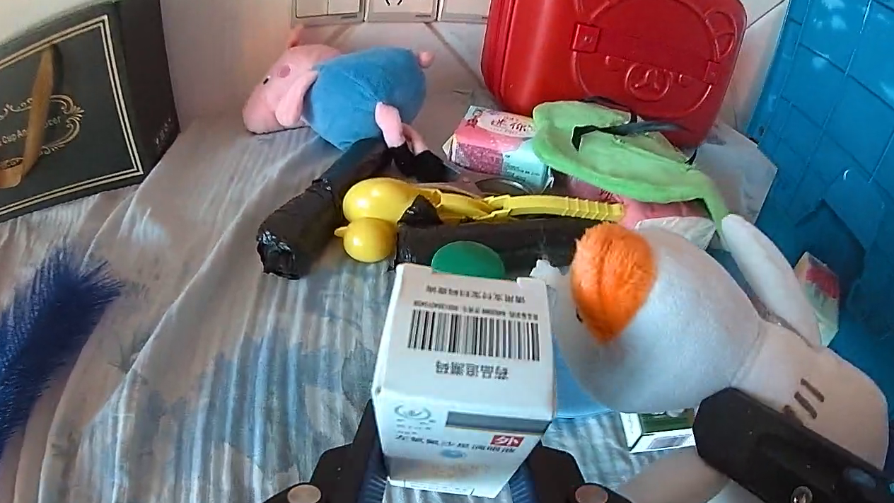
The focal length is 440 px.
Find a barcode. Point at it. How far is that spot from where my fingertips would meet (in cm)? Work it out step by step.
Where the fingertips would meet: pixel (440, 415), depth ≈ 13.1 cm
Barcode: pixel (474, 337), depth ≈ 7.5 cm
Ahead = object depth - fingertip depth = 7.5 - 13.1 = -5.6 cm
Right of the fingertips ≈ 0.6 cm
Down from the fingertips ≈ -2.9 cm
Distance = √(ahead² + right² + down²) = √((-5.6)² + 0.6² + (-2.9)²) = 6.3 cm
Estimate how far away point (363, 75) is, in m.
0.319
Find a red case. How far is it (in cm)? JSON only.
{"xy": [614, 31], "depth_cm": 34.1}
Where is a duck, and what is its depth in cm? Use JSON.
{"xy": [677, 341], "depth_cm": 8.6}
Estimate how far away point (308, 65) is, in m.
0.356
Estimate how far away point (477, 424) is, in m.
0.073
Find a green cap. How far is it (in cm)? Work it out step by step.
Position in the image: (469, 260)
Edges: (433, 254), (503, 262)
Size in the image = √((503 - 433)² + (262 - 254)²) = 70 px
True size ≈ 3.9 cm
Depth = focal length × true size / size in the image = 440 × 3.9 / 70 = 24.5 cm
